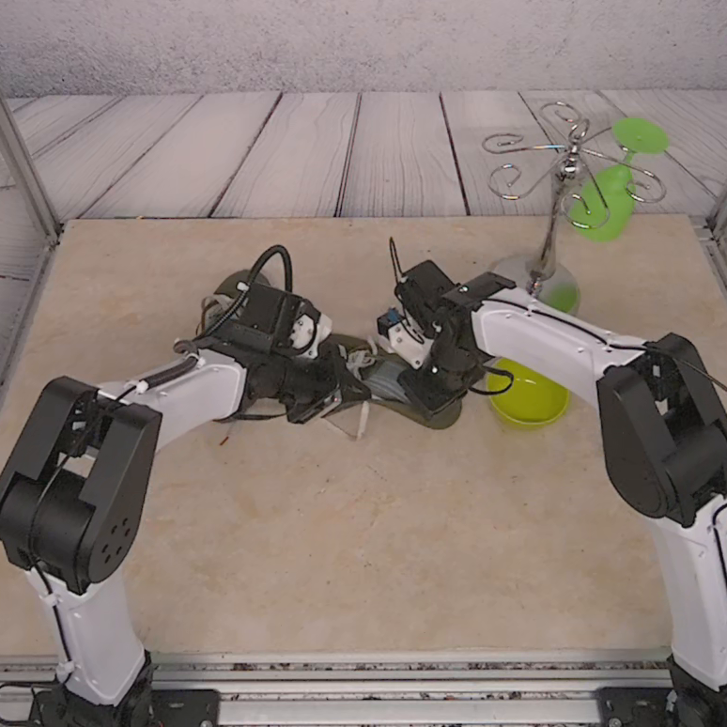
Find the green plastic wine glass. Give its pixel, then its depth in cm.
(595, 215), 103.4 cm
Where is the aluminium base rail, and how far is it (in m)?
(359, 719), 0.765 m
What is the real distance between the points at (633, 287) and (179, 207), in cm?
78.3
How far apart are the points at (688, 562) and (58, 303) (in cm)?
95.9
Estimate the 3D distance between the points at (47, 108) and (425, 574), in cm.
86.5
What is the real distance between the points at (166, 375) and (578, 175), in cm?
59.1
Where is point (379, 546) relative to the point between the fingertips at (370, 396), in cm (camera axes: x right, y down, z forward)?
1.0, 17.8, -4.4
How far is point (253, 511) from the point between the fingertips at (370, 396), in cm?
20.9
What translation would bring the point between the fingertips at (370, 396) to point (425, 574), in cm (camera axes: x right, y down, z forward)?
6.4, 20.3, -6.7
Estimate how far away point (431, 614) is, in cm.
82.8
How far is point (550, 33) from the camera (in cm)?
100.8
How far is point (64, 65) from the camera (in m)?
1.041
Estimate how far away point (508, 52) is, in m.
1.031
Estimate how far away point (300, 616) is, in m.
0.828
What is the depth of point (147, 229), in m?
1.241
